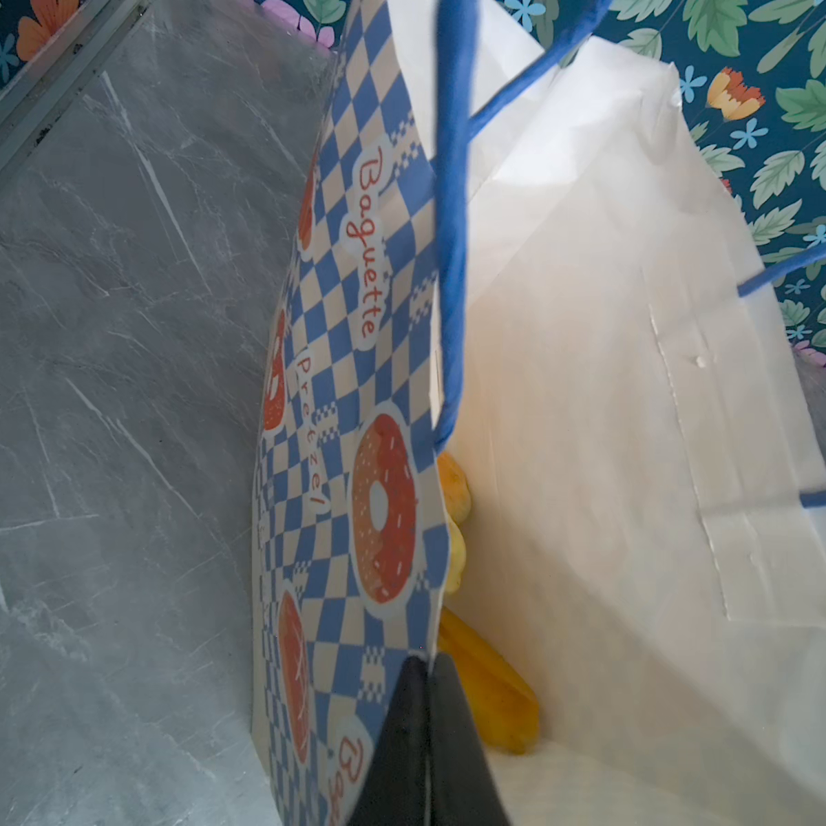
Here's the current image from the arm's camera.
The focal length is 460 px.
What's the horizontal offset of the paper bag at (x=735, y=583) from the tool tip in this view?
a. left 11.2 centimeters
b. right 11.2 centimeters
b.
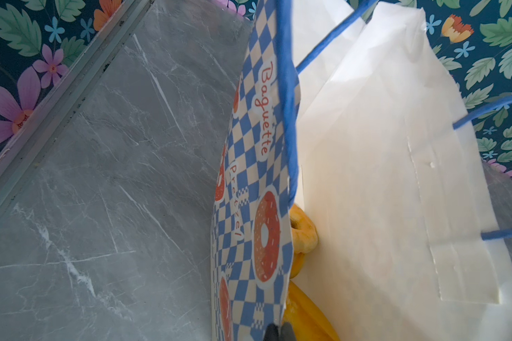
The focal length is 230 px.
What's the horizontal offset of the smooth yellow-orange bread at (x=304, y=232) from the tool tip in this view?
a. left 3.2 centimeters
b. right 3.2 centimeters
b.
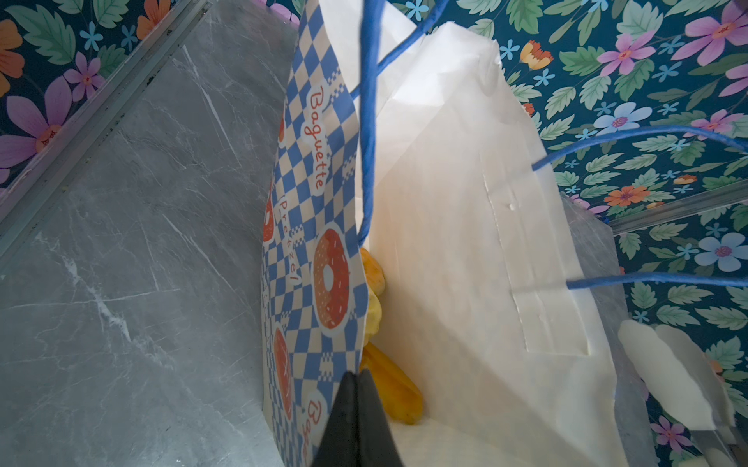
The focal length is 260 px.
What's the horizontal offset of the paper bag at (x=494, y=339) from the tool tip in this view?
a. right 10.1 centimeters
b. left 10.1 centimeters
a.
